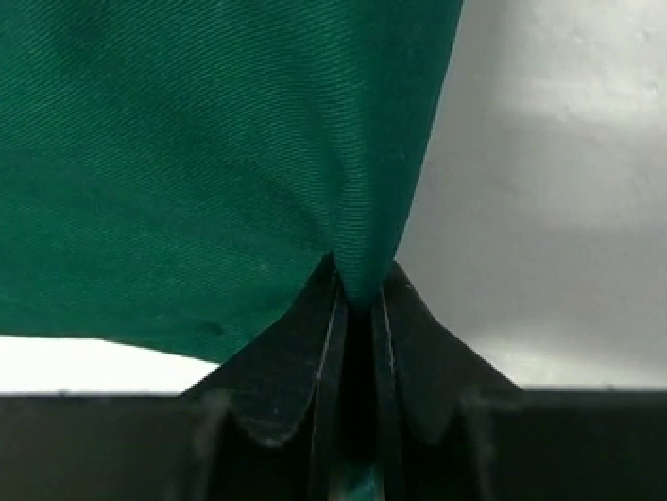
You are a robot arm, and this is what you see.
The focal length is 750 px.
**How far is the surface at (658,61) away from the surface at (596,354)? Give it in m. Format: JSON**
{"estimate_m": 0.063}

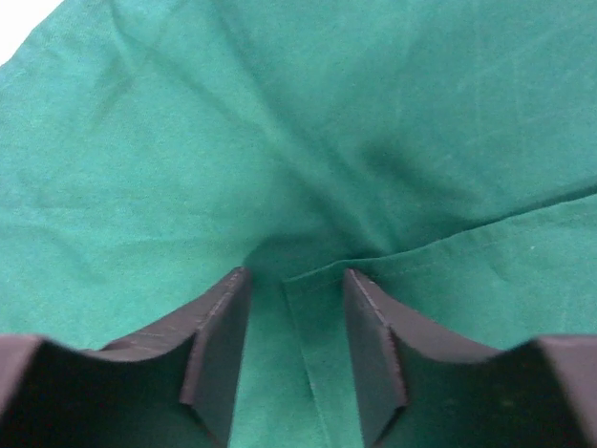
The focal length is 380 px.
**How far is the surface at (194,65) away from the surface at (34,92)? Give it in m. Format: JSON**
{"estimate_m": 0.062}

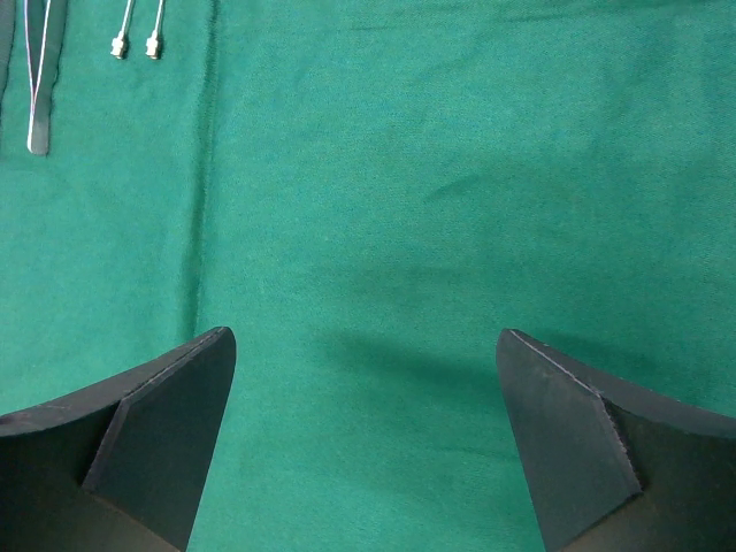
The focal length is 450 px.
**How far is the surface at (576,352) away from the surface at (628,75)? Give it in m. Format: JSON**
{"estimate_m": 0.109}

